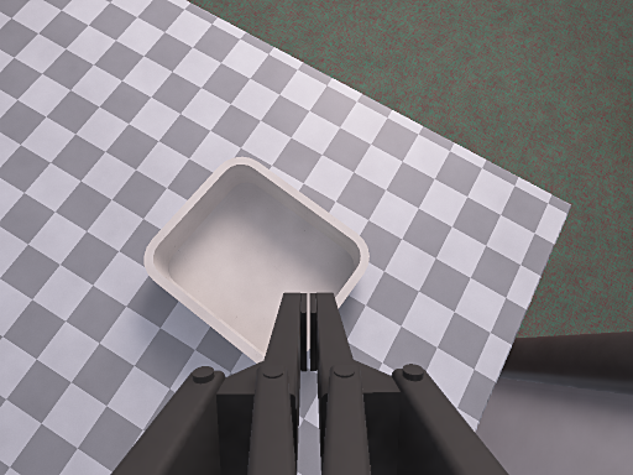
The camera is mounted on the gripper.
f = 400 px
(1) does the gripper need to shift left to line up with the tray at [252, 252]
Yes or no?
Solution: Yes.
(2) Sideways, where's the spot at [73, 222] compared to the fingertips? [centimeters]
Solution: 22.2cm left.
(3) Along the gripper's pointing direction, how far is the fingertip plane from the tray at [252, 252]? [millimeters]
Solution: 229mm.
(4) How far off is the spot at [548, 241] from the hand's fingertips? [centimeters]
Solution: 34.2cm.
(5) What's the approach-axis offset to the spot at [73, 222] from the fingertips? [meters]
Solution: 0.241m.
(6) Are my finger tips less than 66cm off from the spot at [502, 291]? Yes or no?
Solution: Yes.
